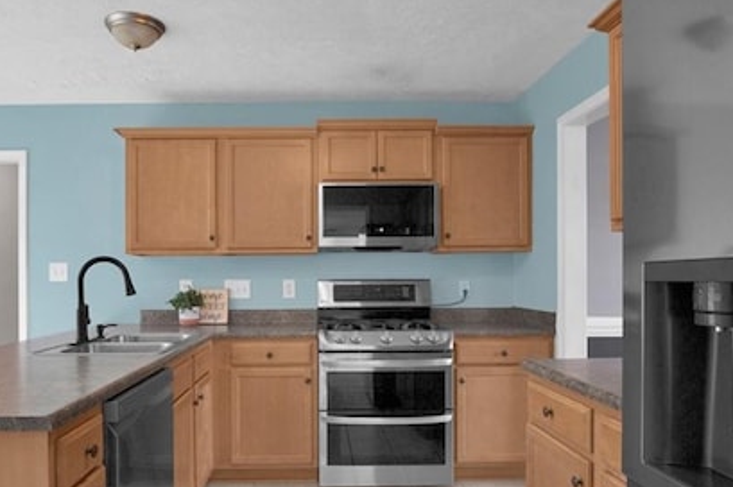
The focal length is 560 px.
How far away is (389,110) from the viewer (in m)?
3.81

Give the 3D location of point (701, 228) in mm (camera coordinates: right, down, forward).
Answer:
(471, -19, 836)

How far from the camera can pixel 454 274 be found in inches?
150

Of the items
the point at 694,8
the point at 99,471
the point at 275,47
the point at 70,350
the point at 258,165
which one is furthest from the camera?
the point at 258,165

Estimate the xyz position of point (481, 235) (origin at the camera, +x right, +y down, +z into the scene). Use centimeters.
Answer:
(70, -4, 353)

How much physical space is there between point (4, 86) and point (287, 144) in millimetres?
1729

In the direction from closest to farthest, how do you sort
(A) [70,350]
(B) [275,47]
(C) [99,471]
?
(C) [99,471] < (A) [70,350] < (B) [275,47]

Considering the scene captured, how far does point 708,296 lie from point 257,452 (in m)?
2.74

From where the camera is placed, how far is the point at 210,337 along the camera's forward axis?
9.91ft

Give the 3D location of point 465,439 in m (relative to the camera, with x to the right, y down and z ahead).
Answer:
(0.56, 1.13, 3.19)

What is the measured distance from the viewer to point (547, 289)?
337cm

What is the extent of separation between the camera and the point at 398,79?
335cm

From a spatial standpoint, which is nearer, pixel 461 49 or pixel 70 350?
pixel 70 350

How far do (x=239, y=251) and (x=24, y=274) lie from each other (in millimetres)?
1504

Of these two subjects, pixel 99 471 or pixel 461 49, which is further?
pixel 461 49

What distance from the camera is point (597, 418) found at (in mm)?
1509

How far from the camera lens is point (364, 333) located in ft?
10.3

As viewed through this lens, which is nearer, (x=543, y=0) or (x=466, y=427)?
(x=543, y=0)

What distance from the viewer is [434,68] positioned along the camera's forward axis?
10.5ft

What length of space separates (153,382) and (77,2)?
63.9 inches

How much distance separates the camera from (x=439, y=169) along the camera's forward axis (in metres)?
3.50

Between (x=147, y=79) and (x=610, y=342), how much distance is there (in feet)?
11.2

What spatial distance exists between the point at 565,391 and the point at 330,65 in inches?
84.0
